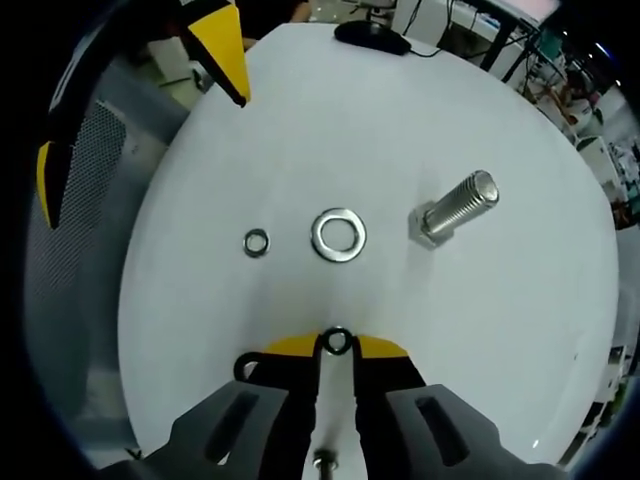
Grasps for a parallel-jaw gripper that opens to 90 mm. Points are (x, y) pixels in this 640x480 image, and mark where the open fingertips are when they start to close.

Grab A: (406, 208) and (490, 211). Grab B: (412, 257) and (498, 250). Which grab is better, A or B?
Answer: A

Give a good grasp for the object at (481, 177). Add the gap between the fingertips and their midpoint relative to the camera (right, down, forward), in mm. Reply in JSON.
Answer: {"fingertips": [[433, 179], [472, 242]], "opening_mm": 41, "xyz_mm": [70, -19, 102]}

